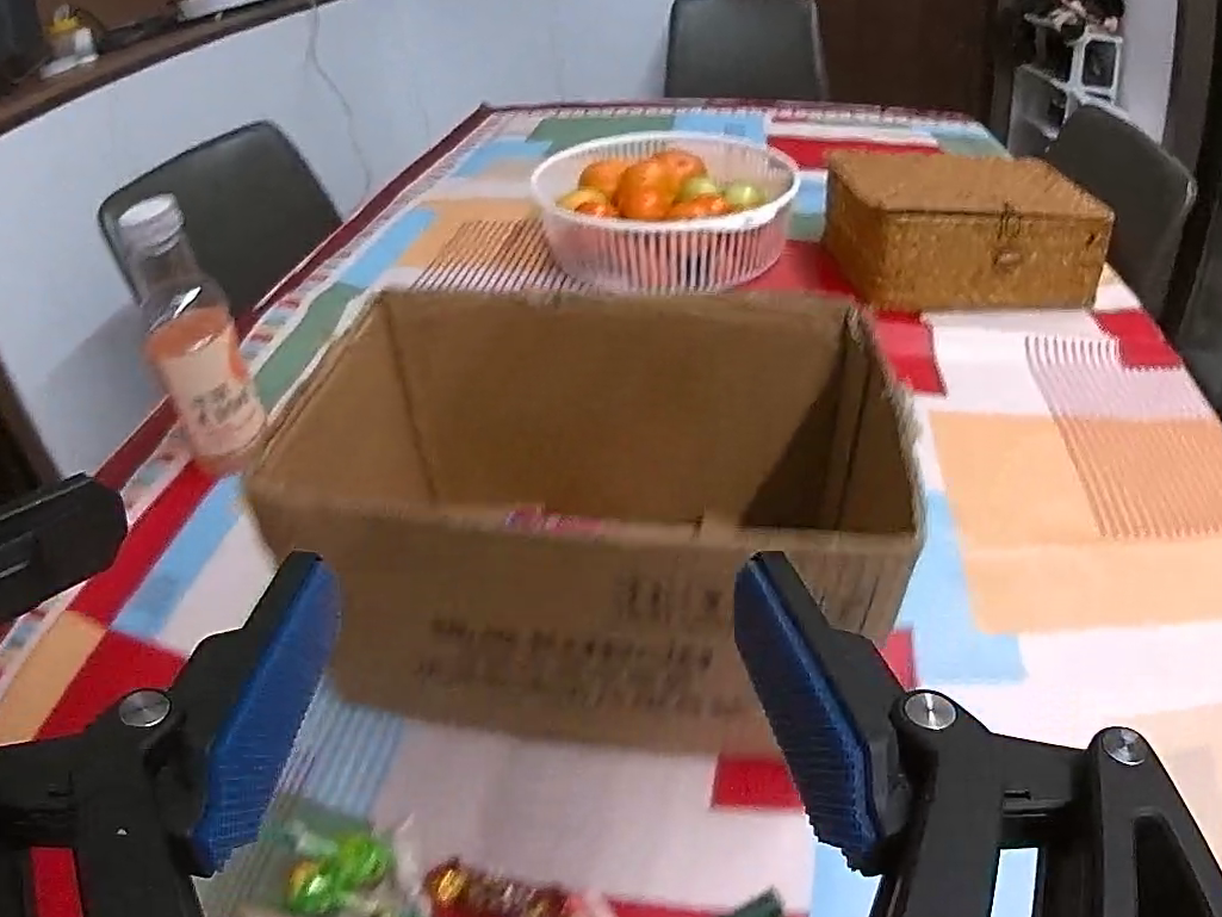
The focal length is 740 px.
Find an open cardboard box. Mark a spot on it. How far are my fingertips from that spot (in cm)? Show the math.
Where the fingertips would meet: at (541, 566), depth ≈ 12.9 cm
Open cardboard box: at (597, 497), depth ≈ 39.7 cm
Forward = object depth − fingertip depth = 39.7 − 12.9 = 26.8 cm
Right of the fingertips ≈ 3.3 cm
Down from the fingertips ≈ 3.7 cm
Distance = √(forward² + right² + down²) = √(26.8² + 3.3² + 3.7²) = 27.3 cm
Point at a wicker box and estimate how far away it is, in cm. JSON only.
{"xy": [967, 229], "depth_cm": 51.4}
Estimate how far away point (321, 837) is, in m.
0.266
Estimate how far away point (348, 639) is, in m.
0.283
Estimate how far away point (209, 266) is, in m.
0.907
